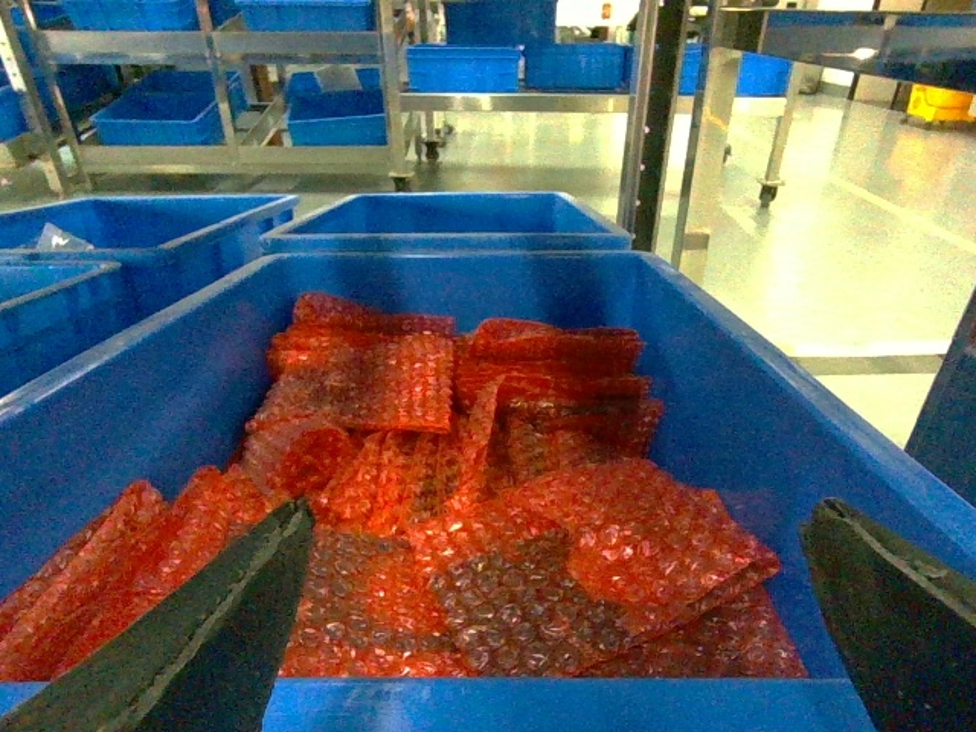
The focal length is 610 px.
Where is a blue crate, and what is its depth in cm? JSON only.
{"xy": [415, 220], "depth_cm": 97.6}
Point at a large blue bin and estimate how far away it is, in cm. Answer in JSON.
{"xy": [177, 243], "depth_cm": 59.6}
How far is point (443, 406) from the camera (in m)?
0.414
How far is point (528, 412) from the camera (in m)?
0.445
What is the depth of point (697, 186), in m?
0.792
